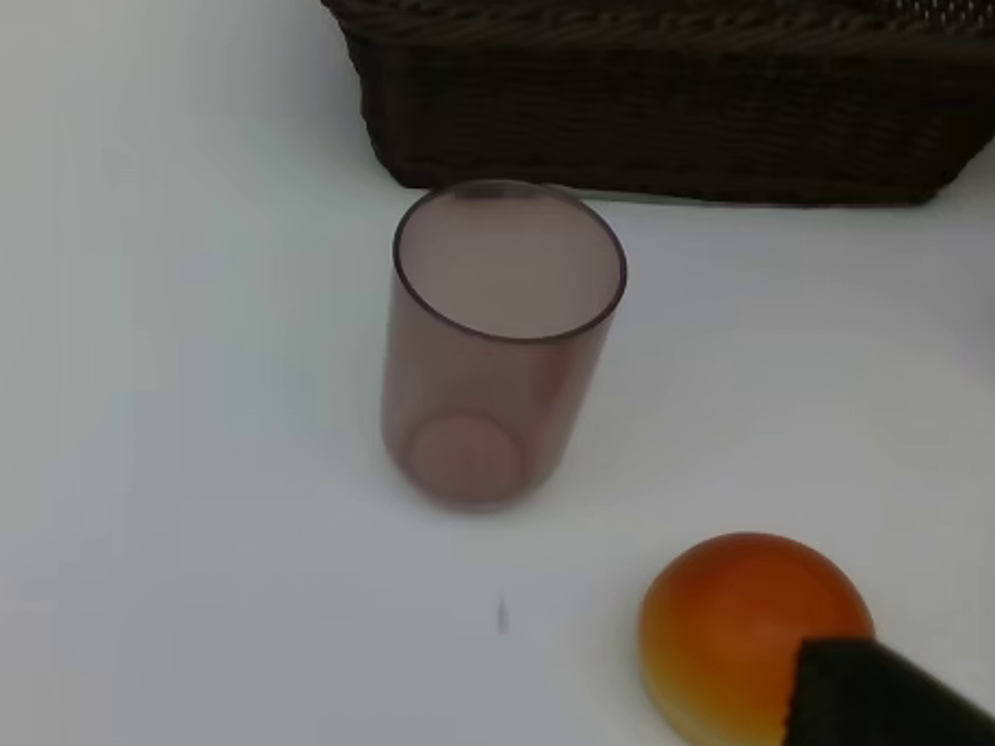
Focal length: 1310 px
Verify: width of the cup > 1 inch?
yes

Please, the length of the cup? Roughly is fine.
approximately 4 inches

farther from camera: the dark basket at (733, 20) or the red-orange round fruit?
the dark basket

